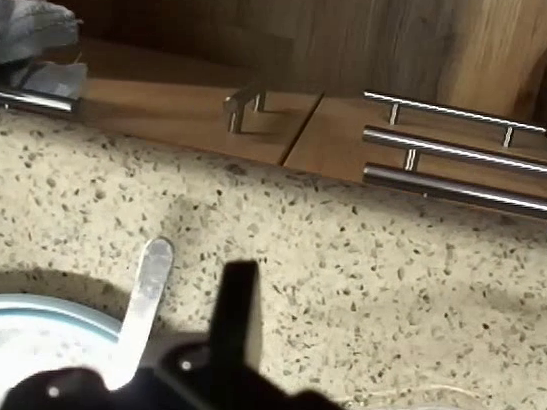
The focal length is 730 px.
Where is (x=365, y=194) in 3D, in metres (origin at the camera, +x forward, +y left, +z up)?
(0.319, -0.040, 0.005)

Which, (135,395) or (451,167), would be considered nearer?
(135,395)

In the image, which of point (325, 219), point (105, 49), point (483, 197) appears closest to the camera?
point (325, 219)

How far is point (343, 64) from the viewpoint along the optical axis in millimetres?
1130

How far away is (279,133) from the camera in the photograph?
1.978 feet

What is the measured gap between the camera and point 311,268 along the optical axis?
321 millimetres

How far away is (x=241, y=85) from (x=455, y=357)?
1.872ft

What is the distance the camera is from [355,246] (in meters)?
0.32

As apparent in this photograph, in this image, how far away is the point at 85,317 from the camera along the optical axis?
329 mm

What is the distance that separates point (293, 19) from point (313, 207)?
85.4 centimetres

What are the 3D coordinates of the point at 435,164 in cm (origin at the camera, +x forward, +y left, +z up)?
(53.2, -11.9, 3.0)

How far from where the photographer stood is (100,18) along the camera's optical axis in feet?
3.78

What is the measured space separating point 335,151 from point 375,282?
258mm

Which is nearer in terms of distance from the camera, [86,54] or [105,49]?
[86,54]

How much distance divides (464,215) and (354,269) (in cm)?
5.4

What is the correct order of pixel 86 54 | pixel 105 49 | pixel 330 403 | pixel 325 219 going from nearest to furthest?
pixel 330 403 < pixel 325 219 < pixel 86 54 < pixel 105 49

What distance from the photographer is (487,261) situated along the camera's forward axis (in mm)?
311

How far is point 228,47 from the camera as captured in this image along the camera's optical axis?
114.5 cm

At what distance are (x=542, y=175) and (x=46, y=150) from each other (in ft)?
1.12

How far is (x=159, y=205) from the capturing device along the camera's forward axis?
0.32 m

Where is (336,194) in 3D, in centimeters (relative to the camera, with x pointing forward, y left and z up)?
(31.8, -2.8, 0.5)

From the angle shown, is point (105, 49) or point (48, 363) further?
point (105, 49)

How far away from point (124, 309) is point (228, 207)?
2.72 inches
